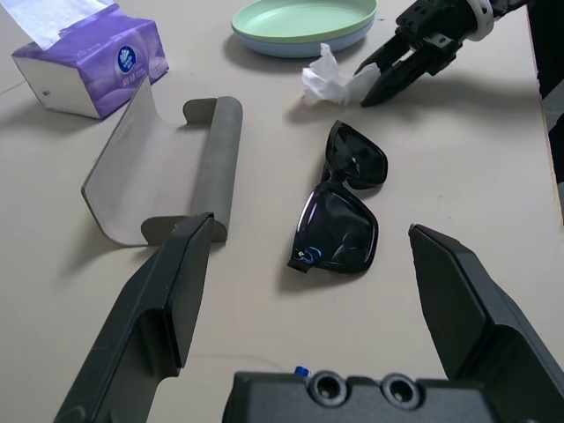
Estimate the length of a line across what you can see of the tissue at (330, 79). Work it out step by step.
Real span ≈ 7.1 cm
Edges: (303, 69), (366, 94)
Span in the image = √((366 − 303)² + (94 − 69)²) = 68 px
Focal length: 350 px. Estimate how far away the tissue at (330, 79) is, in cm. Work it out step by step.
Depth = focal length × real span ÷ span in the image = 350 × 7.1 ÷ 68 = 36.5 cm
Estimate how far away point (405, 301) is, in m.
0.213
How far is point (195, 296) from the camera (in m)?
0.105
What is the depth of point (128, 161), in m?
0.277
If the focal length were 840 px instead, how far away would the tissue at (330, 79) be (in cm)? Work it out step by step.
Depth = focal length × real span ÷ span in the image = 840 × 7.1 ÷ 68 = 87.7 cm
